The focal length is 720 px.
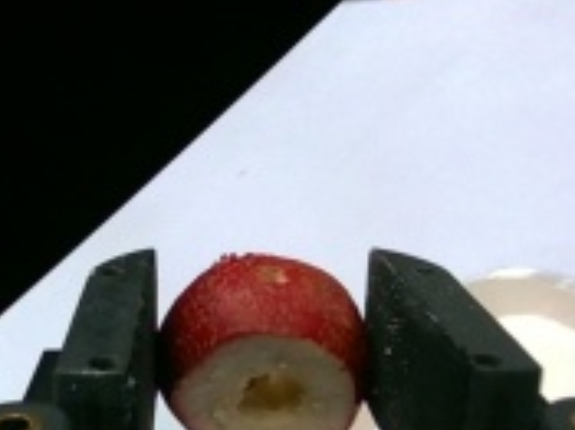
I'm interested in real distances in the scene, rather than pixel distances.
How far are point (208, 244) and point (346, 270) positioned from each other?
118mm

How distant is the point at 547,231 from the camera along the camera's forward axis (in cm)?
30.4

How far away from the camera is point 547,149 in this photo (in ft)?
1.13

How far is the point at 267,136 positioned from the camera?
0.51 metres

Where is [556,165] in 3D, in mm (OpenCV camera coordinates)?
(117, -21, 332)

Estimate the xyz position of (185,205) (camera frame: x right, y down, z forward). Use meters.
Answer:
(-0.072, -0.006, 0.498)

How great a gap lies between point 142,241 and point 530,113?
259mm

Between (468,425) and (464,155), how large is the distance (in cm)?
31.4

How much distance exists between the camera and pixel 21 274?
1.31m

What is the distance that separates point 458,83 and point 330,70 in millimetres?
133

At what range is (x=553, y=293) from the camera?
257 mm

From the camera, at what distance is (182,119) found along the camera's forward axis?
1.43 m

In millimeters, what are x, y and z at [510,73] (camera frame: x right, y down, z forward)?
(119, -75, 409)

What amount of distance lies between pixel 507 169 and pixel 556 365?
123mm

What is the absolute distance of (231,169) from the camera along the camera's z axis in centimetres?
50.6

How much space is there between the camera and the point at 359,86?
49.6 cm

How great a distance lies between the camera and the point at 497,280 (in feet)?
0.89

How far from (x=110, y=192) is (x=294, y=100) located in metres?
0.91
